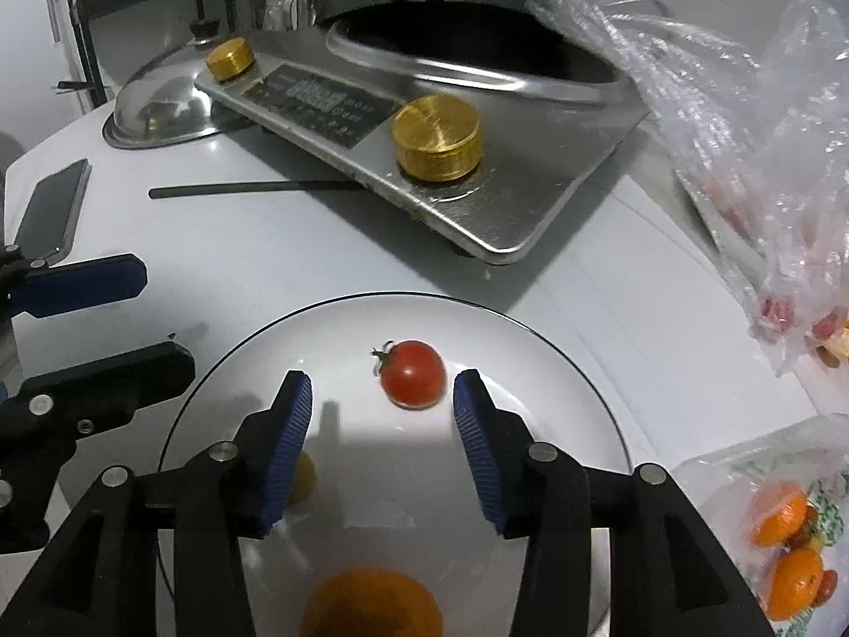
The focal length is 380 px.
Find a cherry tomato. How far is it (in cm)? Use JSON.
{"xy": [413, 374], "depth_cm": 14.7}
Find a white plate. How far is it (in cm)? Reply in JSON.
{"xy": [568, 370], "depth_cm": 14.1}
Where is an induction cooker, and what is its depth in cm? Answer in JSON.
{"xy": [450, 146], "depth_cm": 14.5}
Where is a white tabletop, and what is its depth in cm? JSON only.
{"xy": [276, 270], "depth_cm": 22.1}
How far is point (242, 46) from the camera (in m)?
0.253
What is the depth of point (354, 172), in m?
0.185
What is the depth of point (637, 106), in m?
0.228
